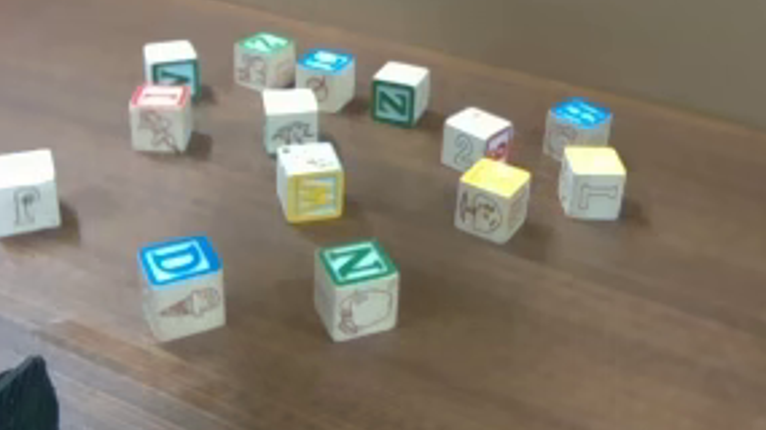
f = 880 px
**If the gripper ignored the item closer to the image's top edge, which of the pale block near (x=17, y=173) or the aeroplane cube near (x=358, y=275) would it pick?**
the aeroplane cube

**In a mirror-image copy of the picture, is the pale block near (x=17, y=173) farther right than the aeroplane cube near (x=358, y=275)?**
yes

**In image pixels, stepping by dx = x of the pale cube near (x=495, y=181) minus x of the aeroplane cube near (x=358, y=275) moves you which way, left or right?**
right

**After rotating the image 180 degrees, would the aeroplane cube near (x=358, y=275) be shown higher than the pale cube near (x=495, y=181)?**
yes

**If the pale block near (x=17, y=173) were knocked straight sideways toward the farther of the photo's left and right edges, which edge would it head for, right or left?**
right

